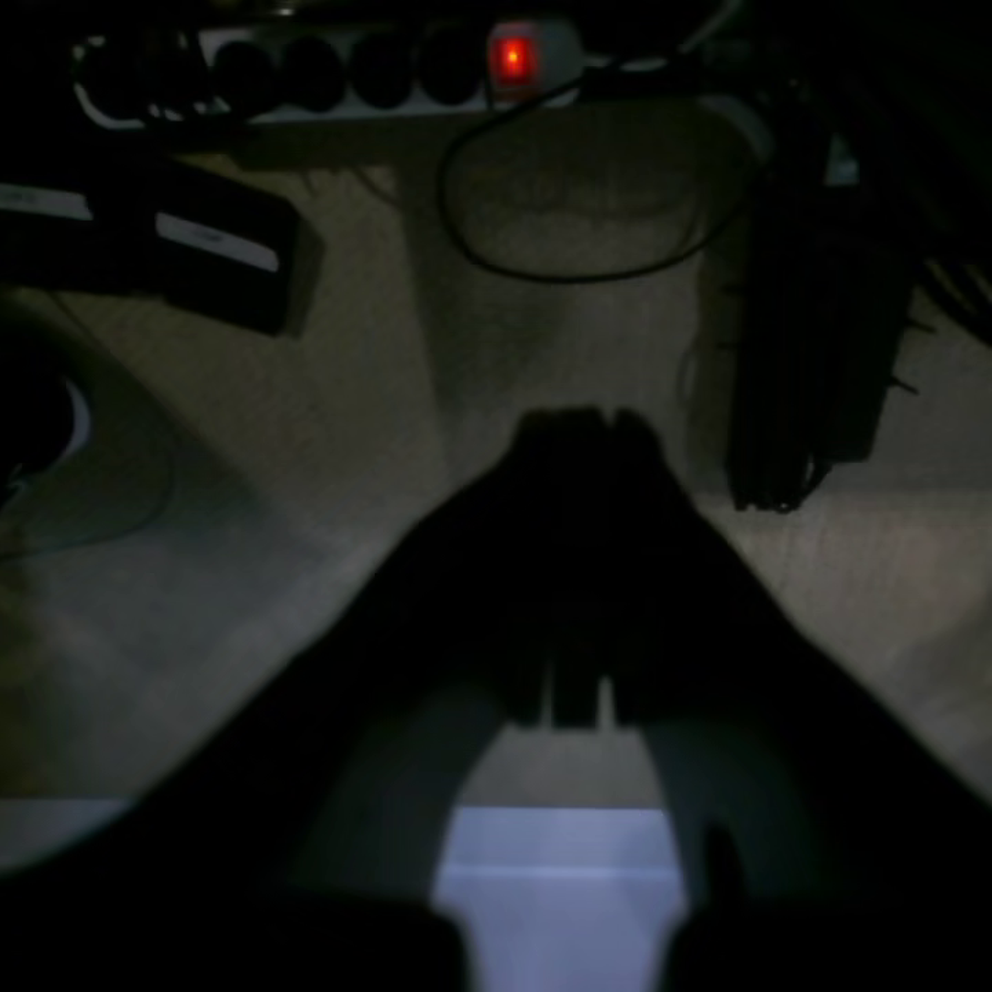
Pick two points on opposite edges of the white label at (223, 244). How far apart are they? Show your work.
Actual size ≈ 9.5 cm
Endpoints: (156, 223), (278, 261)
Size in pixels = √((278 - 156)² + (261 - 223)²) = 128 px
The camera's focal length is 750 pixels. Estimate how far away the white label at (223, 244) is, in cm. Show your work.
Depth = focal length × actual size / size in pixels = 750 × 9.5 / 128 = 55.7 cm
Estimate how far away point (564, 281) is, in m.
0.63
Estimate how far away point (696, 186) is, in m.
0.57
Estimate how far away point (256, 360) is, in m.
0.70
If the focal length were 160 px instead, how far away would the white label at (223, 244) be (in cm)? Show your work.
Depth = focal length × actual size / size in pixels = 160 × 9.5 / 128 = 11.9 cm
